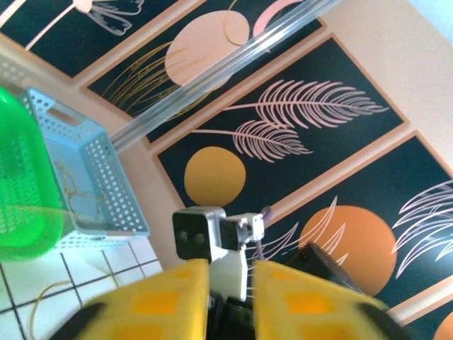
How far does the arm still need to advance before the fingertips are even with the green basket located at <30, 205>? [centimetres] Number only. 22.5
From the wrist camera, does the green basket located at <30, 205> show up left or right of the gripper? left
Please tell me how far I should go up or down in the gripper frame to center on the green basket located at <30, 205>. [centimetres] down by 12.3
